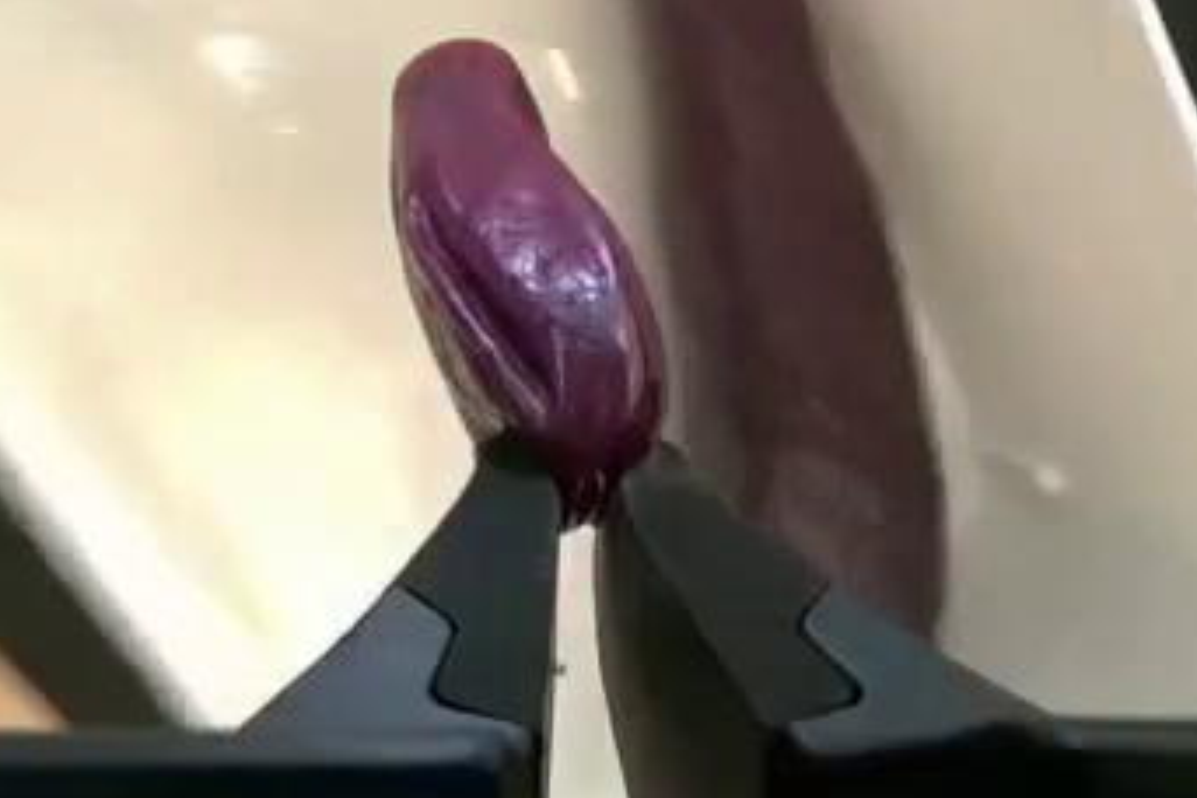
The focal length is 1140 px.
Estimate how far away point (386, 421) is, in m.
0.205
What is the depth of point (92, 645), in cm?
20.8
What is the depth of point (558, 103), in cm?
19.9
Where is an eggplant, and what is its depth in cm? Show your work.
Pixel: (523, 285)
Endpoints: (423, 324), (617, 234)
Size in pixels = √((617 - 423)² + (324 - 234)²) = 214 px
Actual size ≈ 2.0 cm
Depth = focal length × actual size / size in pixels = 1140 × 2.0 / 214 = 10.7 cm
